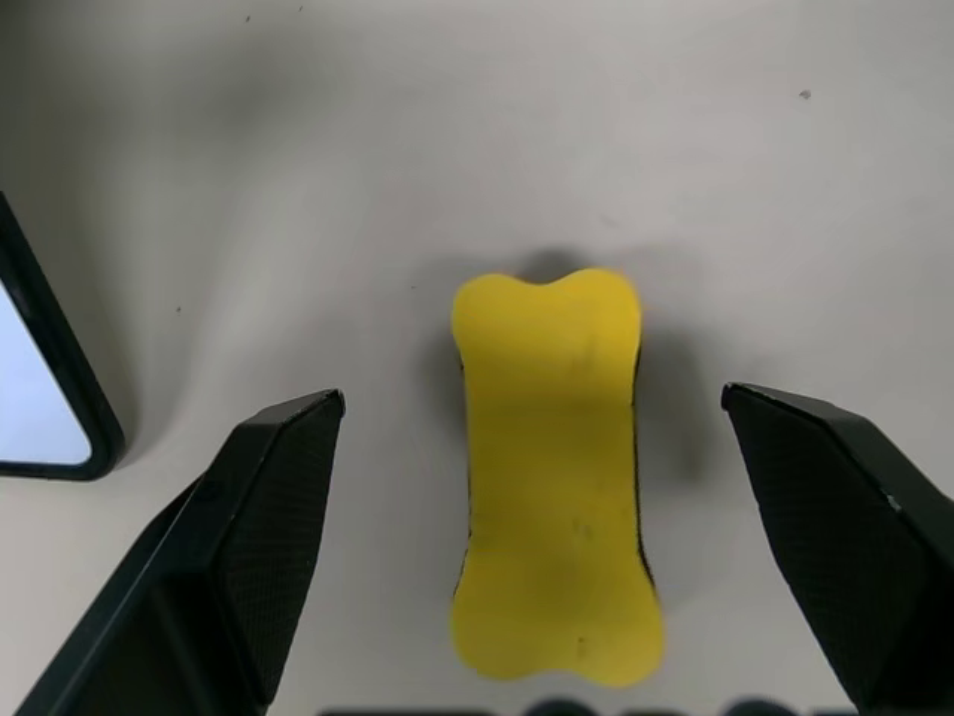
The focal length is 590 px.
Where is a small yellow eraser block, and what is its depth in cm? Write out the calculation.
Pixel: (555, 592)
Endpoints: (558, 281), (558, 669)
Size in the image = 669 - 281 = 388 px
Physical size ≈ 6.7 cm
Depth = focal length · physical size / size in the image = 590 · 6.7 / 388 = 10.2 cm
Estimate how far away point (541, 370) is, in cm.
10.3
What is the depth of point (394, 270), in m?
0.125
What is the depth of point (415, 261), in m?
0.125
